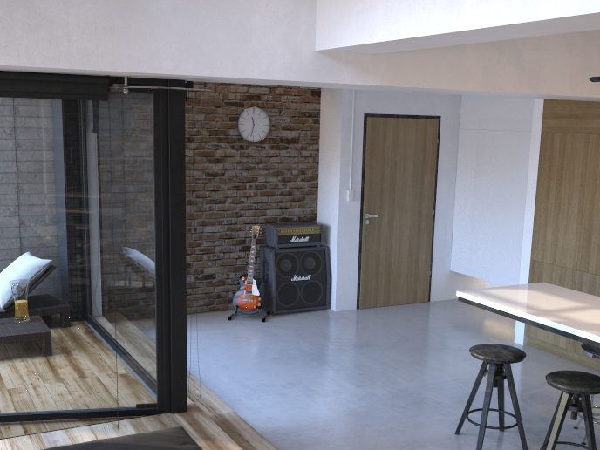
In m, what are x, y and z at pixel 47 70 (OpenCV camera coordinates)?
(-1.27, -0.78, 3.99)

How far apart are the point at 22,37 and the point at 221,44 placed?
991mm

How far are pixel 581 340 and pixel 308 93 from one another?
4.81 m

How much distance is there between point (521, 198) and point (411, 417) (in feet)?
11.2

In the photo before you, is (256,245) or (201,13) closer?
(201,13)

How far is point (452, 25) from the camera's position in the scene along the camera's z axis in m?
3.33

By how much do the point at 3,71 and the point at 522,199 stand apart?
18.0 feet

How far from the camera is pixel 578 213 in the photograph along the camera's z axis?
21.7ft

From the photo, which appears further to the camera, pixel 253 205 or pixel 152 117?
pixel 253 205

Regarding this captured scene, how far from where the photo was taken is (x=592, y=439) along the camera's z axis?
168 inches

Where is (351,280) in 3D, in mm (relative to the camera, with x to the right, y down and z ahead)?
(559, 608, 8444)

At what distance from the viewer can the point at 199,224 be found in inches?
317

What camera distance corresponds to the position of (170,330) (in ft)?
15.6

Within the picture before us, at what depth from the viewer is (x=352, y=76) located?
4.53 meters

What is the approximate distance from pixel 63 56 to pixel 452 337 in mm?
4889

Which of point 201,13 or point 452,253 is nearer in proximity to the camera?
point 201,13

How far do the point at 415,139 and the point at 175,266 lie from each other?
452 cm

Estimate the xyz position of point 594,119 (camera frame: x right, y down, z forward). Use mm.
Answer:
(2441, -876, 6447)

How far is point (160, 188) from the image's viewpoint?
4.66 meters

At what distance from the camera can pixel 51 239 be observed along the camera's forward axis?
181 inches

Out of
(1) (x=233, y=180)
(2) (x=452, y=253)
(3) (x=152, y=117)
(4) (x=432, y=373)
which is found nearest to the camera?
(3) (x=152, y=117)

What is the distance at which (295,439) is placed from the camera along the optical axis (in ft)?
16.2

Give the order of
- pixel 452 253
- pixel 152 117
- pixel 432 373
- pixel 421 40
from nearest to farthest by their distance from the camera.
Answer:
pixel 421 40
pixel 152 117
pixel 432 373
pixel 452 253
